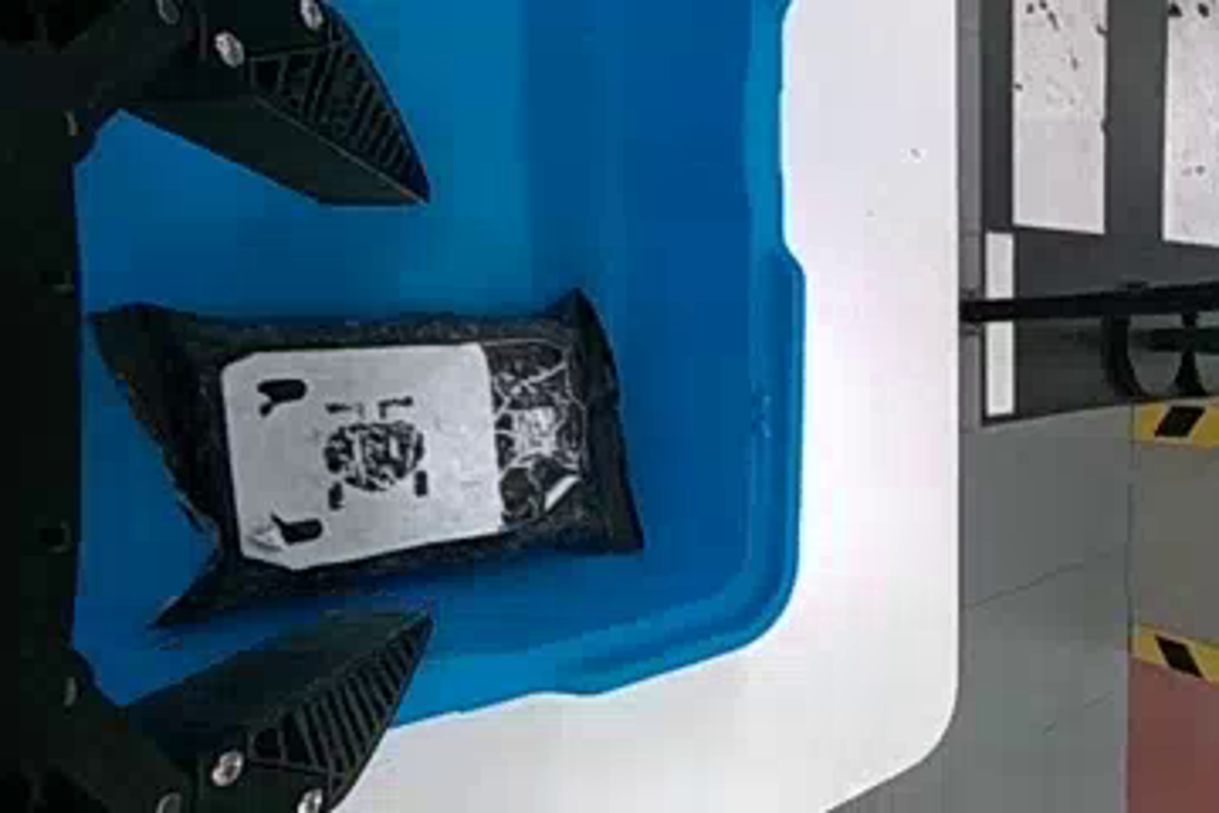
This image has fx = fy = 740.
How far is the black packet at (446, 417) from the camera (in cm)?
20.1
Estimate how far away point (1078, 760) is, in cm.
191.3
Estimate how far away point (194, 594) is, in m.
0.188
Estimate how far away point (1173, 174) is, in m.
2.074
